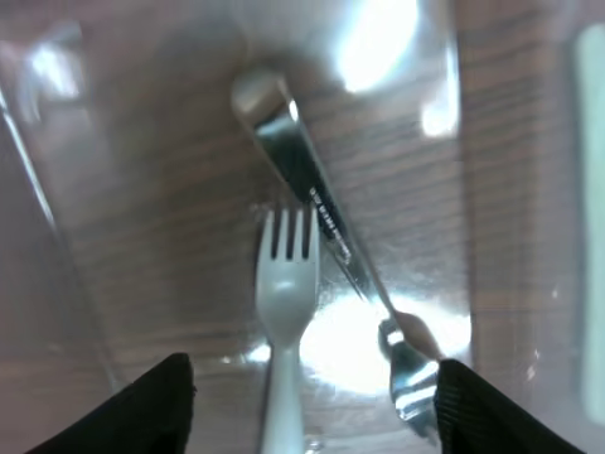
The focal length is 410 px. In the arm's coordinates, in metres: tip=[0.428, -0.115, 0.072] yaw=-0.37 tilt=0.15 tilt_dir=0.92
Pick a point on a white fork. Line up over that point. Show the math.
White fork: at (288, 271)
Going straight down, the gripper lands at: (306, 255)
Offset right in the picture ≈ -0.008 m
Offset up in the picture ≈ -0.007 m
Picture right, in the arm's axes = (cos(yaw), sin(yaw)) = (cos(-0.37), sin(-0.37)) = (0.932, -0.362)
Picture up, in the arm's axes = (-sin(yaw), cos(yaw)) = (0.362, 0.932)
Move = offset right × picture right + offset up × picture up = -0.008 × (0.932, -0.362) + (-0.007) × (0.362, 0.932) = (-0.010, -0.004) m
Target = tip + move = (0.428, -0.115) + (-0.010, -0.004) = (0.418, -0.119) m
Length of the move = √((-0.010)² + (-0.004)²) = 0.011 m
Already lined up (within 0.02 m)? 0.011 < 0.02, so yes
